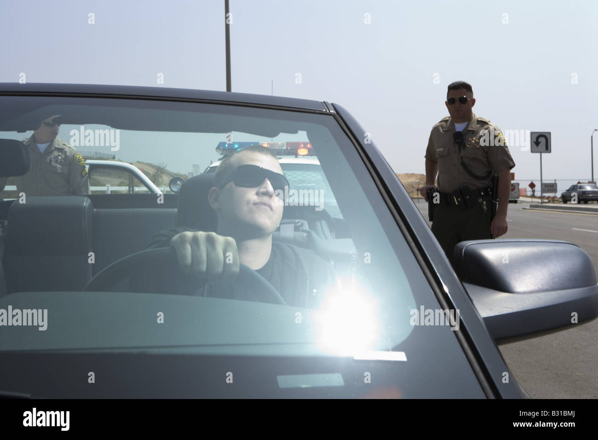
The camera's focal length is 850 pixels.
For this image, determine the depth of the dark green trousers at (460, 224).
4.47 meters
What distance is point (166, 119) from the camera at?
1.91 meters
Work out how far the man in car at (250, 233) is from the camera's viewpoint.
1.80 meters
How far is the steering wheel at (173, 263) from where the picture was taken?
1.70 meters
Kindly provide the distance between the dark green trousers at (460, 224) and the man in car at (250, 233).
2.83 meters
